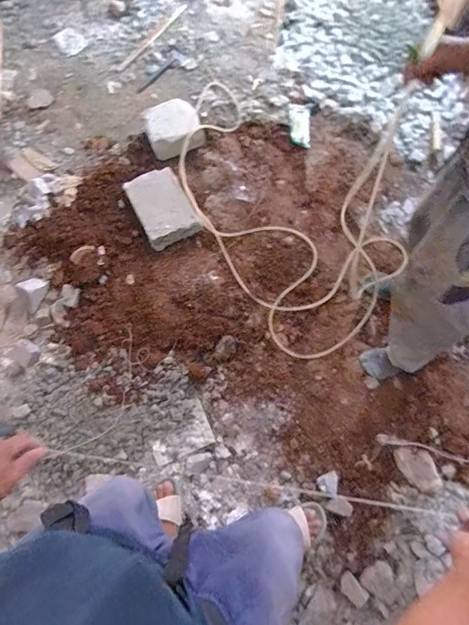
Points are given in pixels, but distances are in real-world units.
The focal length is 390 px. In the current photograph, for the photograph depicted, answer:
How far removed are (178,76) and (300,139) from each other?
2.165 ft

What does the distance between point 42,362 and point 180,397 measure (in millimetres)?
512

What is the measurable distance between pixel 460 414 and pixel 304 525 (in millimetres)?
663

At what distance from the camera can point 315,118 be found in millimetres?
1723

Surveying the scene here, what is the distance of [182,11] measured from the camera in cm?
192.3

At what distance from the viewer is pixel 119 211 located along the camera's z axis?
1548 millimetres

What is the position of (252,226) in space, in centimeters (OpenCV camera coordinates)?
(7.4, -34.8, 156.1)

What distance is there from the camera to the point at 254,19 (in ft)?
6.426

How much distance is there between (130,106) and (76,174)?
399mm

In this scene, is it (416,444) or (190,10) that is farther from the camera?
(190,10)

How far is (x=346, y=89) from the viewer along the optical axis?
181.1 cm

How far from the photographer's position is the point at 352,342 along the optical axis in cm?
140.8

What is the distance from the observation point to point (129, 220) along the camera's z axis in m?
1.528

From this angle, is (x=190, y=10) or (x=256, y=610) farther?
(x=190, y=10)

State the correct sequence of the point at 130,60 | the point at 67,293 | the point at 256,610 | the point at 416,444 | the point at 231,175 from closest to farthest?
the point at 256,610, the point at 416,444, the point at 67,293, the point at 231,175, the point at 130,60

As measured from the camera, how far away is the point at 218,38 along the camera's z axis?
1885 millimetres

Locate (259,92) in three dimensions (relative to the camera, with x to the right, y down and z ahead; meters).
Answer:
(0.117, -1.030, 1.810)

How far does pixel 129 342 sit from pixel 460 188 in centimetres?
108.6

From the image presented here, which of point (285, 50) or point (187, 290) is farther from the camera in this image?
point (285, 50)

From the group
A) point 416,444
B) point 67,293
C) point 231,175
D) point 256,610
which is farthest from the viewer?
point 231,175

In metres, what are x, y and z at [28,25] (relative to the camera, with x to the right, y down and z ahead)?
(-1.141, -1.587, 2.140)

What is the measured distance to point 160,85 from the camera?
1.793 meters

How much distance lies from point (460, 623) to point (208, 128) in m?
1.735
